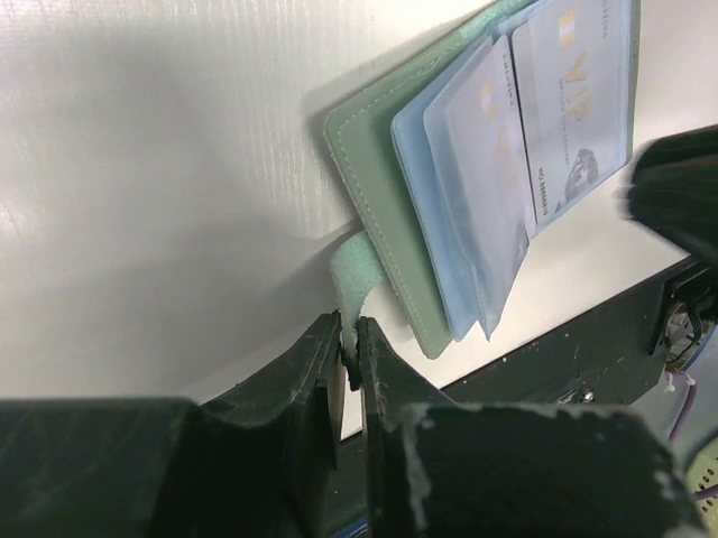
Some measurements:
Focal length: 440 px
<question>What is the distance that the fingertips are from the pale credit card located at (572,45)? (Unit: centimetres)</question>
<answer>13.5 centimetres.</answer>
